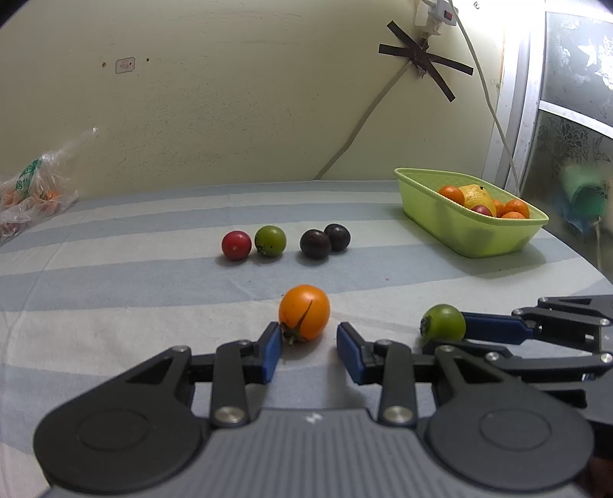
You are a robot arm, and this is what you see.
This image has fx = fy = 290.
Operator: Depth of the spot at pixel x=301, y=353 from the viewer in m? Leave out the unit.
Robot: 0.162
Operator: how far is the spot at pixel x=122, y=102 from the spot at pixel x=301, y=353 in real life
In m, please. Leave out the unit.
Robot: 0.450
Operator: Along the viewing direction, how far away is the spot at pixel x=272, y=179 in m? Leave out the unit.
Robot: 0.477
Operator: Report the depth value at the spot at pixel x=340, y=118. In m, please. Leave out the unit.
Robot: 0.445
